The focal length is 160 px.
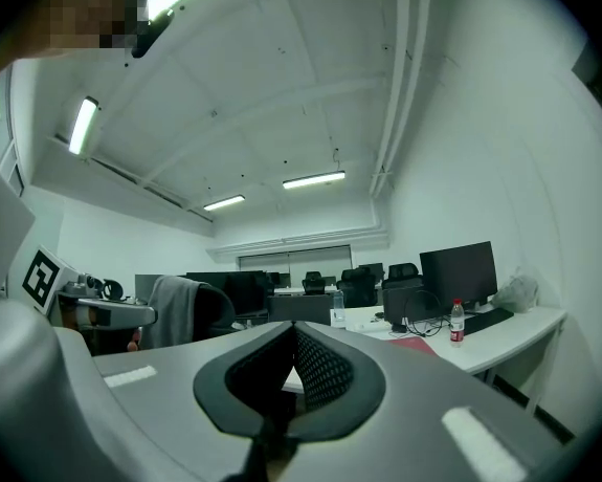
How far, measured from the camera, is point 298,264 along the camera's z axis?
464.6 cm

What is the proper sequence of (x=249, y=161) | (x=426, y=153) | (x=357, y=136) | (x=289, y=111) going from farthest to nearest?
(x=249, y=161), (x=357, y=136), (x=289, y=111), (x=426, y=153)

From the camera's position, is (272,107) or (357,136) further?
(357,136)

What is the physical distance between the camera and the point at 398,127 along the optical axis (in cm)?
165.4

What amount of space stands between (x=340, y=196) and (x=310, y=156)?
161.1 cm

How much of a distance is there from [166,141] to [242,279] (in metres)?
3.122

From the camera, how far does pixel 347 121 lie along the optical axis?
7.271 feet

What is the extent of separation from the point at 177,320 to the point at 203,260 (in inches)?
201.69

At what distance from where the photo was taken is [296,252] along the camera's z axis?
4.728 m

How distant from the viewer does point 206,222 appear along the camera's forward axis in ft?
16.587

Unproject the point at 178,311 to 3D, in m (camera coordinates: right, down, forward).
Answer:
(-0.373, 0.217, 0.375)

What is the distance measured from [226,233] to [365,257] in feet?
14.882

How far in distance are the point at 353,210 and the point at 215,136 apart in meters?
3.588

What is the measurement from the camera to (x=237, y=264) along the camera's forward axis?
500.5 cm

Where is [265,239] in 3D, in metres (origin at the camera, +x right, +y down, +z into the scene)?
(-1.082, -0.050, 4.672)

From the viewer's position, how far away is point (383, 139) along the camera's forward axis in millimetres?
1889

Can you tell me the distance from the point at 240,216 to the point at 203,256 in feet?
6.031

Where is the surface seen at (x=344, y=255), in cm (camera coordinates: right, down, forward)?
(124.2, 39.6, 433.2)

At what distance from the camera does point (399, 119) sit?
1580mm

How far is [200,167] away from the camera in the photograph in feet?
9.637

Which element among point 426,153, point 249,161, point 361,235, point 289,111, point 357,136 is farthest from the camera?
point 361,235

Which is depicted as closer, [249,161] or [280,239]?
[249,161]

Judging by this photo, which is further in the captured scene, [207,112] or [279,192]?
[279,192]
